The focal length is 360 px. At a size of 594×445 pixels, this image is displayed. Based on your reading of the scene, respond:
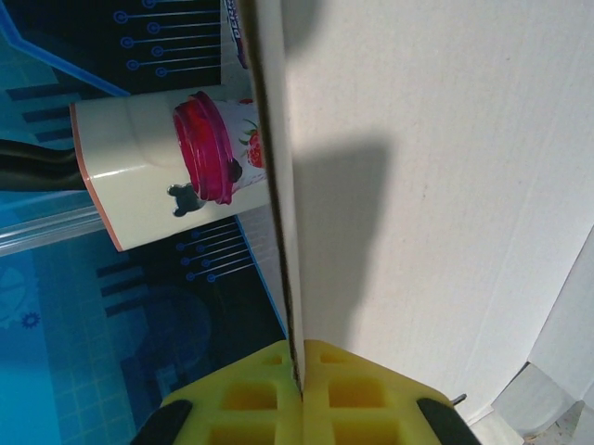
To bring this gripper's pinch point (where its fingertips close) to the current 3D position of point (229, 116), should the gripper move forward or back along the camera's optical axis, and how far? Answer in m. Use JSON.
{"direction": "forward", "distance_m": 0.180}

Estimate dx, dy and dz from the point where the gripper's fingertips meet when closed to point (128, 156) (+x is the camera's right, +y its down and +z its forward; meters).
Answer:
(-0.155, -0.098, 0.233)

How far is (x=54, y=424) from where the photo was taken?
1.964ft

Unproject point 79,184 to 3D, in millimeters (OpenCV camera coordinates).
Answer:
(-229, -43, 377)

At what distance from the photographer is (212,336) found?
710 millimetres

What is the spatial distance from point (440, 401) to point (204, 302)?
0.720 meters

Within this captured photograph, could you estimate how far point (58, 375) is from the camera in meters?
0.633

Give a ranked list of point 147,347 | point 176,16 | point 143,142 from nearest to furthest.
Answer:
point 143,142 < point 176,16 < point 147,347

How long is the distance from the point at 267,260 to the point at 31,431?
475 mm

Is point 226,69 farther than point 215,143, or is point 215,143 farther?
point 226,69

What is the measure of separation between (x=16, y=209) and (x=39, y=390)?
1.095 feet

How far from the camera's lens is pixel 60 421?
60.2cm

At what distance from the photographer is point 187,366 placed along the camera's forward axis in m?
0.675

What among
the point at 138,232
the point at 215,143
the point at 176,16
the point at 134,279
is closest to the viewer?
the point at 215,143

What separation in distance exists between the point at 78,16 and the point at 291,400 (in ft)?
1.856

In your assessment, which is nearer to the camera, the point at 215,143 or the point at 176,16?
the point at 215,143

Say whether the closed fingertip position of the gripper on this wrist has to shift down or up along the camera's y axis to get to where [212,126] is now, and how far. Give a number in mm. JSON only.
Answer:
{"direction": "up", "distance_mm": 107}

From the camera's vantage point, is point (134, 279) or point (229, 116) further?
point (134, 279)

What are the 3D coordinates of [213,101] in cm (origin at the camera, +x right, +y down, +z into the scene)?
(-6.5, -9.6, 27.8)

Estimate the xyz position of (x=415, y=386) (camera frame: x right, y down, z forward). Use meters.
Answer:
(0.022, 0.030, 0.068)

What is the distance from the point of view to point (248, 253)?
2.648ft

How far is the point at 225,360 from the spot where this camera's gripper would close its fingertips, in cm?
65.6

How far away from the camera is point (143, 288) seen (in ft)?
2.392

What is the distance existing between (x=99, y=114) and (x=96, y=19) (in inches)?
8.22

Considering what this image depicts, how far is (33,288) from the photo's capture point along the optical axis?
694 millimetres

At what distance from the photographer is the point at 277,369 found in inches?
2.97

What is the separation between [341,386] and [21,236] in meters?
0.851
